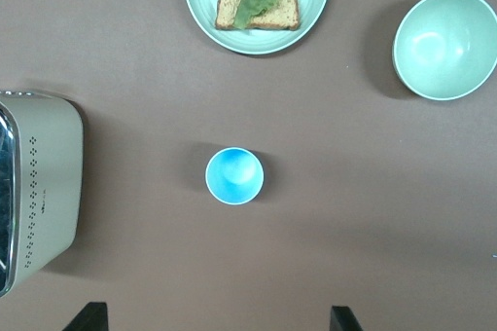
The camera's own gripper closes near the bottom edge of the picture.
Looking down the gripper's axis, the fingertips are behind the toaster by 25 centimeters.
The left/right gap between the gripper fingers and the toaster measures 25 centimeters left.
